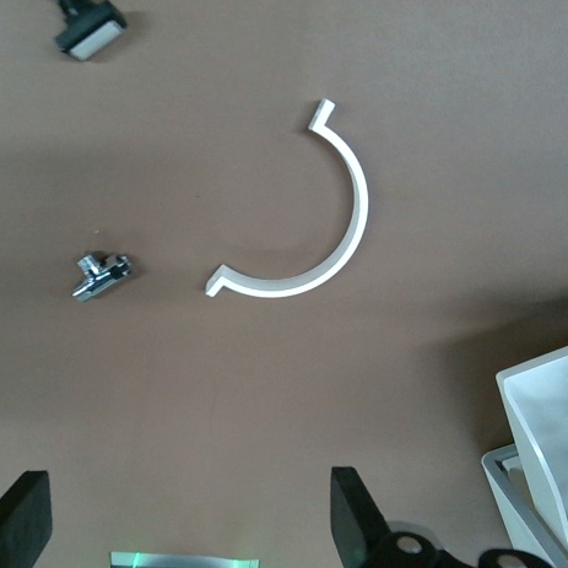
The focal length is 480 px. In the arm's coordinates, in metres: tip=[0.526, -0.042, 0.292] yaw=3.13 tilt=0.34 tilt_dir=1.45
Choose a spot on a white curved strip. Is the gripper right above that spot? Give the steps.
White curved strip: pixel (226, 276)
Going straight down, the gripper lands at: (223, 231)
Gap right in the picture ≈ 0.002 m
Gap up in the picture ≈ -0.040 m
Picture right, in the arm's axes = (cos(yaw), sin(yaw)) = (cos(3.13), sin(3.13)) = (-1.000, 0.012)
Picture up, in the arm's axes = (-sin(yaw), cos(yaw)) = (-0.012, -1.000)
Move = gap right × picture right + gap up × picture up = 0.002 × (-1.000, 0.012) + (-0.040) × (-0.012, -1.000) = (-0.002, 0.040) m
New position = tip + move = (0.526, -0.042) + (-0.002, 0.040) = (0.524, -0.002) m
Distance to move = √((-0.002)² + 0.040²) = 0.040 m
Lined up (within 0.02 m)? 0.040 ≥ 0.02, so no
